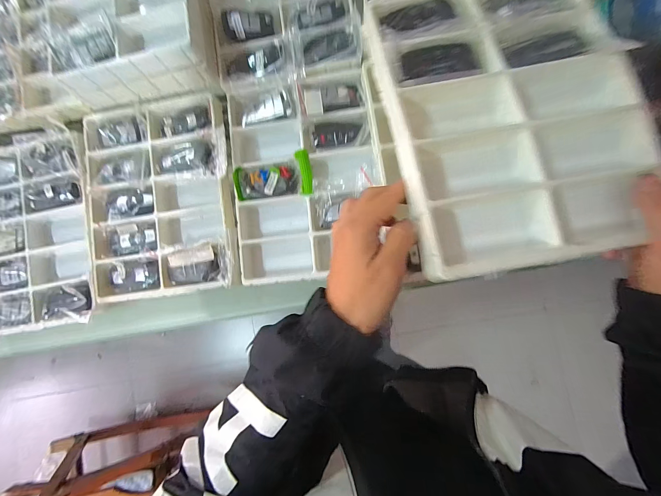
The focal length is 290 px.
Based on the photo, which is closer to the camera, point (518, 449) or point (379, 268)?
point (379, 268)

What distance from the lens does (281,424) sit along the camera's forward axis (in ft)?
0.629

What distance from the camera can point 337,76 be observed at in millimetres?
338

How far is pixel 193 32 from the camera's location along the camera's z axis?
310 mm

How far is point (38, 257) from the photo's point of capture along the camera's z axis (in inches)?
14.63

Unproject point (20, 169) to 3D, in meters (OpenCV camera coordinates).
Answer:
(-0.402, -0.101, 0.370)

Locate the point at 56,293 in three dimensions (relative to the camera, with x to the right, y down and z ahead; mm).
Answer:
(-341, 56, 356)

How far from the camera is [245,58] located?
1.157 ft

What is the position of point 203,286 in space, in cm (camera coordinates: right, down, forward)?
(-15.0, 4.6, 33.7)

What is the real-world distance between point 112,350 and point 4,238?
127.5 centimetres

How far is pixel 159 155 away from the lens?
0.357 m

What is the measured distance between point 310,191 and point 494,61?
20.1 centimetres

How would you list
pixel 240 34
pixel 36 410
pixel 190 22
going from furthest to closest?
1. pixel 36 410
2. pixel 240 34
3. pixel 190 22

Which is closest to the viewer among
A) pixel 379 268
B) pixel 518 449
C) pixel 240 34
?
pixel 379 268

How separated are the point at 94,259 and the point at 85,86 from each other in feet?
0.670

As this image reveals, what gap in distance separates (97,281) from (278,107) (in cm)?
30.7

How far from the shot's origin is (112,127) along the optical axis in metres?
0.366

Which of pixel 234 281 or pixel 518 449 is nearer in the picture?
pixel 518 449

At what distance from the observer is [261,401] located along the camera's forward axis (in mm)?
202

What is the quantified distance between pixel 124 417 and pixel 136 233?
1483 mm

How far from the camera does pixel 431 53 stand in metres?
0.230

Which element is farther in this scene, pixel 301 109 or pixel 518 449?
pixel 301 109

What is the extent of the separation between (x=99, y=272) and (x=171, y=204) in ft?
0.390
